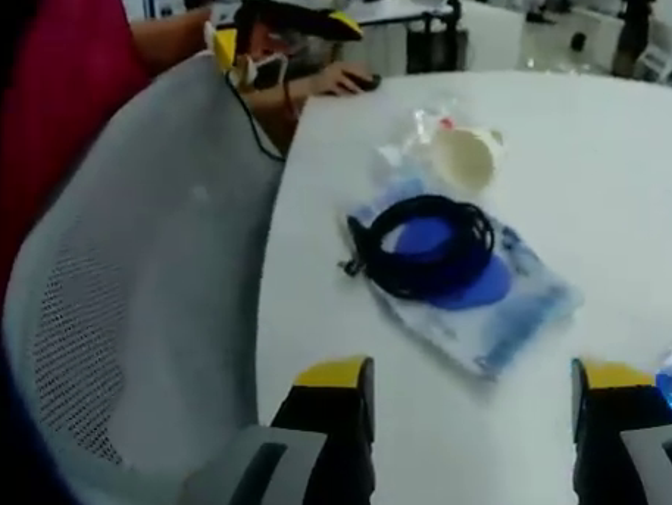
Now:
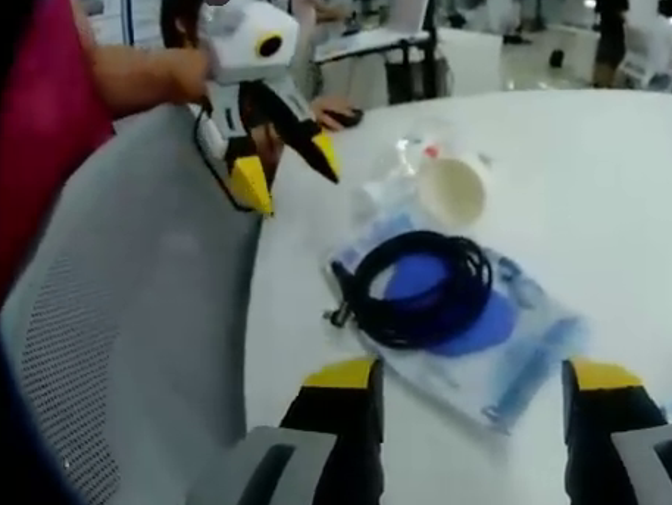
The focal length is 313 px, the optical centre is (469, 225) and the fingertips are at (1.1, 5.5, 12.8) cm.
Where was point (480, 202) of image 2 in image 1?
[489, 173]
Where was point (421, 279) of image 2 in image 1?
[429, 238]
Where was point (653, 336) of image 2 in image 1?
[636, 314]
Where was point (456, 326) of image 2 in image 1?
[457, 283]
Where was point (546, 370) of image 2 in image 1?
[535, 331]
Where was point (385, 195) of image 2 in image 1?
[400, 159]
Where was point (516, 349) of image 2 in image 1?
[510, 309]
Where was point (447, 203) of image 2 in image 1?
[458, 172]
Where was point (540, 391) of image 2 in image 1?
[528, 347]
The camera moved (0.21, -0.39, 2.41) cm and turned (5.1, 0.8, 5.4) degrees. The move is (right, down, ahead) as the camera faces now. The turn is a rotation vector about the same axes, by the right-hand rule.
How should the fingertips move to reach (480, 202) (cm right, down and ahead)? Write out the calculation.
Same point in image 1: (489, 173)
Lens distortion: small
Without the rotation = (489, 173) rotated by (-5.1, -0.8, -5.4) degrees = (481, 200)
Disparity in y = 200 − 202 = -2 px, too small to triangulate
Estimated depth ≈ 28.9 cm
Right of the camera = (x − centre x) × depth / focal length = (480 − 469) × 28.9 / 313 = 1.0 cm
Down from the camera = (y − centre y) × depth / focal length = (202 − 225) × 28.9 / 313 = -2.1 cm
From the fingertips = (right, down, depth) − fingertips = (1.0, -2.1, 28.9) − (1.1, 5.5, 12.8) = (-0.1, -7.6, 16.1) cm
Is that point where the fingertips would close? no
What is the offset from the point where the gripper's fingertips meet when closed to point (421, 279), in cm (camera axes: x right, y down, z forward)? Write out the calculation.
Same point in image 1: (429, 238)
Lens distortion: small
Without the rotation = (429, 238) rotated by (-5.1, -0.8, -5.4) degrees = (427, 270)
Disparity in y = 270 − 279 = -9 px, too small to triangulate
Estimated depth ≈ 24.3 cm
Right of the camera = (x − centre x) × depth / focal length = (421 − 469) × 24.3 / 313 = -3.7 cm
Down from the camera = (y − centre y) × depth / focal length = (279 − 225) × 24.3 / 313 = 4.2 cm
From the fingertips = (right, down, depth) − fingertips = (-3.7, 4.2, 24.3) − (1.1, 5.5, 12.8) = (-4.8, -1.3, 11.5) cm
Is that point where the fingertips would close? no
